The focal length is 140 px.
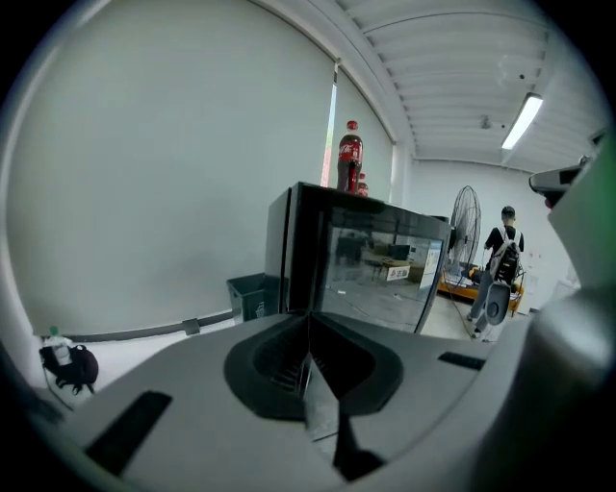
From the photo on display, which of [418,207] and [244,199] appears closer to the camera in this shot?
[244,199]

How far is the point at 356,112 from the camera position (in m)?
1.09

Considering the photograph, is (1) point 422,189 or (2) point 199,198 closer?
(2) point 199,198

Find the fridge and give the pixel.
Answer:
(360, 260)

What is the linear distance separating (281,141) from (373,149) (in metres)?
1.34

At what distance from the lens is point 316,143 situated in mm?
843

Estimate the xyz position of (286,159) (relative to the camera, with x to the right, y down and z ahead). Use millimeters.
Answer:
(-120, -461, 723)

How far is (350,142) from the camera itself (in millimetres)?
299

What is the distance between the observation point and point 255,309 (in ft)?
1.96

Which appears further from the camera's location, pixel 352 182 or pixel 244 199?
pixel 244 199

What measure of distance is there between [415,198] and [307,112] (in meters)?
3.00

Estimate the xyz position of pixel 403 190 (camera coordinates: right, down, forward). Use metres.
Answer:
(1.552, -0.865, 2.025)

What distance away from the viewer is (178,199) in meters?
0.42

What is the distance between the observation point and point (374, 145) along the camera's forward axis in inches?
57.25

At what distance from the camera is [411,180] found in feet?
8.44

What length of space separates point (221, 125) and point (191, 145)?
0.16 meters

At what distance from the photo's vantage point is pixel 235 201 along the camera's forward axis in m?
0.59

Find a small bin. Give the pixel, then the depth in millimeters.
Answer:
(252, 294), 574 millimeters

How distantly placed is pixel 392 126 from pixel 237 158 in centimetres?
231.5
